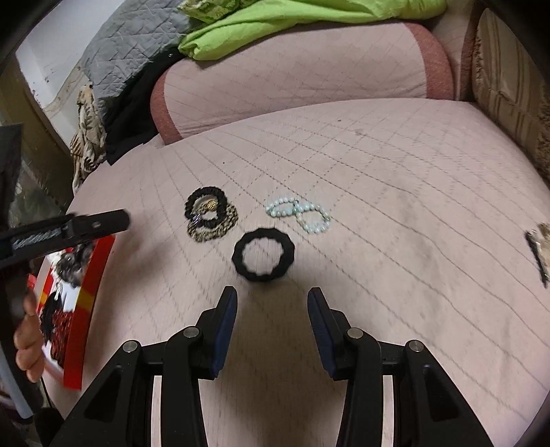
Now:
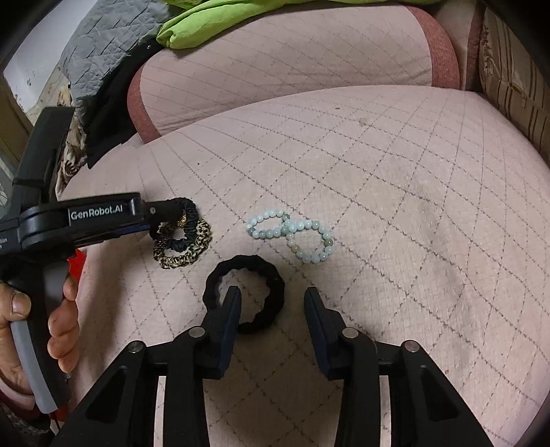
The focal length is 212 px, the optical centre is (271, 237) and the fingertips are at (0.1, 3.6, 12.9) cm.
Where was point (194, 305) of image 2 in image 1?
[223, 268]
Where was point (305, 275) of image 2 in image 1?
[309, 241]
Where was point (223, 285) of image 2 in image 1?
[247, 251]
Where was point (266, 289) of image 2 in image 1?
[281, 250]
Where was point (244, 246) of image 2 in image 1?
[264, 223]
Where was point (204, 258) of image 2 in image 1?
[231, 233]
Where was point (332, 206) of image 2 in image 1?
[330, 194]
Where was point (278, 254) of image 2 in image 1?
[289, 227]
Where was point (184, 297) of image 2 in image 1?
[213, 262]
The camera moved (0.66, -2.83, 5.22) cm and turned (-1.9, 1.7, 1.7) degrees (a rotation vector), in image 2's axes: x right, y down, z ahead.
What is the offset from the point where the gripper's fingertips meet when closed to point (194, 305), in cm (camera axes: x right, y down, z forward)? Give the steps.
Match in image 1: (223, 268)
Lens distortion: too large to triangulate
Depth by eye ~ 14.6 cm
Right of the camera ~ -5.8 cm
Down from the camera ~ 5.2 cm
Offset = (right, down, depth) - fingertips = (-5.8, 5.2, 14.6) - (0.1, 3.6, 12.9) = (-5.9, 1.6, 1.7) cm
Would the fingertips close on that exact spot? no
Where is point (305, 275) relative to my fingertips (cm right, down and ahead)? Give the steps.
Match in image 1: (309, 241)
Lens distortion: small
Without the rotation = (309, 241) rotated by (1.9, -1.7, -1.7) degrees = (303, 233)
Shift in y = 233 - 275 = -42 px
Pixels from centre = 233 - 237 = -4 px
Depth = (focal length * move down - pixels from centre * move ahead) / shift = (212 * (-2.83) - (-4) * 5.22) / (-42) = (-599.96 - (-20.88)) / (-42) = -579.08 / (-42) = 13.8 cm
Right of the camera = (x - centre x) * depth / focal length = (305 - 271) * 13.8 / 212 = 2.2 cm
Down from the camera = (y - centre y) * depth / focal length = (275 - 237) * 13.8 / 212 = 2.5 cm
Offset = (right, down, depth) - fingertips = (2.2, 2.5, 13.8) - (0.1, 3.6, 12.9) = (2.1, -1.1, 0.9) cm
Would the fingertips close on that exact spot? maybe
